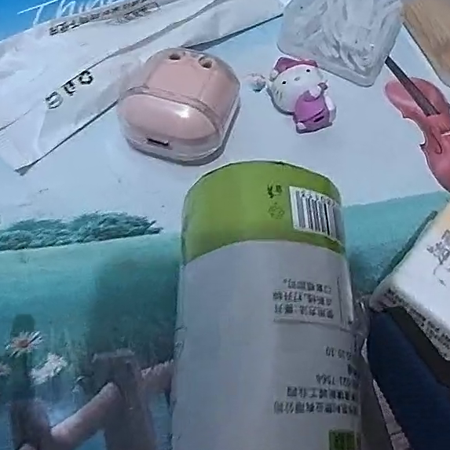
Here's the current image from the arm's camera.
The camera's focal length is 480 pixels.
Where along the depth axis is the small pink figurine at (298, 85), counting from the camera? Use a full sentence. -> Seen from the camera, the small pink figurine at (298, 85) lies at a depth of 19.3 cm.
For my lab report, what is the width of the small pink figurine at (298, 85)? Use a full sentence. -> Measured across, the small pink figurine at (298, 85) comes to 2.4 cm.
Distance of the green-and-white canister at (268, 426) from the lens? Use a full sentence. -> Relative to the camera, the green-and-white canister at (268, 426) sits at a depth of 8.4 cm.
